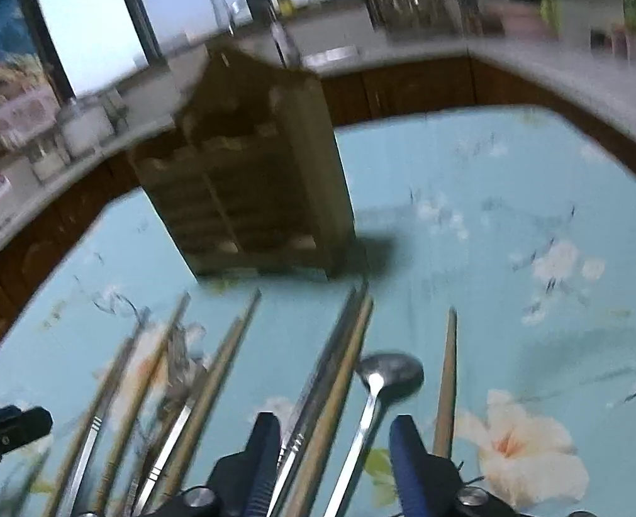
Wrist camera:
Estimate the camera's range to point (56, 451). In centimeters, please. 21.2 cm
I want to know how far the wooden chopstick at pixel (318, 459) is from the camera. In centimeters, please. 16.6 cm
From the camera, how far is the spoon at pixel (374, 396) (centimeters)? 18.8 cm
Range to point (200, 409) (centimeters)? 21.3 cm
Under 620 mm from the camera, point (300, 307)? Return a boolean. true
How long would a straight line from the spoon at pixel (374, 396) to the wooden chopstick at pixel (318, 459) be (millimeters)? 44 mm
